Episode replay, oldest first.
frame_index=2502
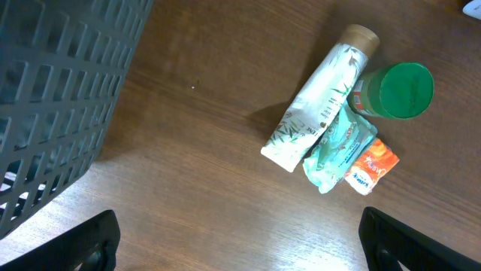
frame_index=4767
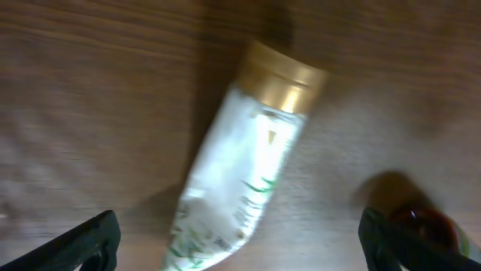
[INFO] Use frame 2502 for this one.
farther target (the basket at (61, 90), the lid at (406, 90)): the lid
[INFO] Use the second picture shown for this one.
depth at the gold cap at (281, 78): 12.2 cm
